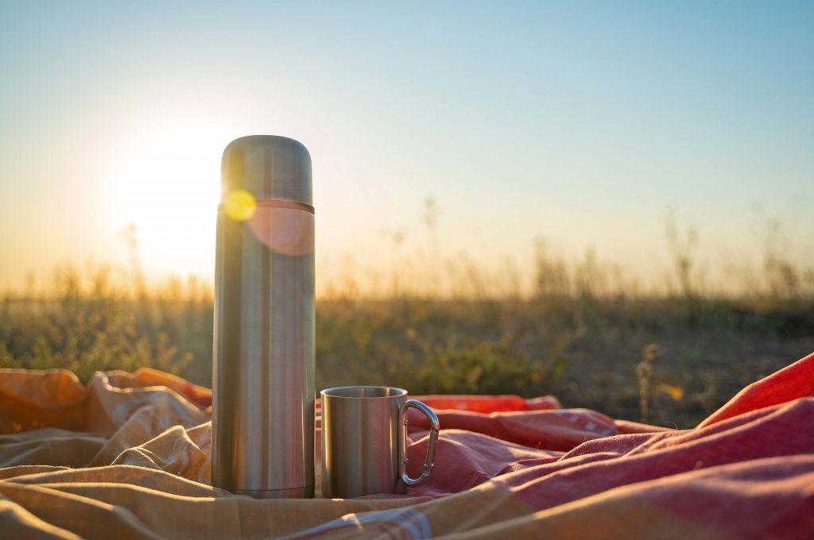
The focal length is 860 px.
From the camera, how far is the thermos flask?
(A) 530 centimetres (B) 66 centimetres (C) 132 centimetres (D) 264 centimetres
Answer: B
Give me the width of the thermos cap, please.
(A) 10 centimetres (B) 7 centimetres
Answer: B
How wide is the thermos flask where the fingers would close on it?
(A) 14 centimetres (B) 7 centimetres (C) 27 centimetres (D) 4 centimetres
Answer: B
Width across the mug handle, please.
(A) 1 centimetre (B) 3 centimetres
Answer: B
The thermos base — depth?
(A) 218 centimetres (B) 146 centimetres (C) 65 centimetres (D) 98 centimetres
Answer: C
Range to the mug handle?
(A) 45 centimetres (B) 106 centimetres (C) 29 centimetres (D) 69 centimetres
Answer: D
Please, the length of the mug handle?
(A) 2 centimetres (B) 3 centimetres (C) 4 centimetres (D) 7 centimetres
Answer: D
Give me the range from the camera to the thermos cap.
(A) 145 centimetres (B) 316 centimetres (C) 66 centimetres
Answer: C
